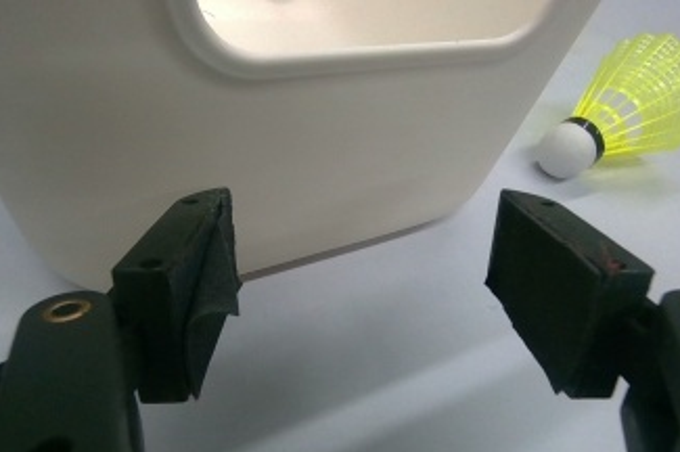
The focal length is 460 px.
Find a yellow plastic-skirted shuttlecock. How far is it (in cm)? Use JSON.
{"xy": [645, 109], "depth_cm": 21.8}
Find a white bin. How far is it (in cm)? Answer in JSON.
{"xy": [340, 107], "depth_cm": 10.7}
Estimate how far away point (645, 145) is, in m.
0.229
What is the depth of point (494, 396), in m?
0.149
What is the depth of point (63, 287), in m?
0.142
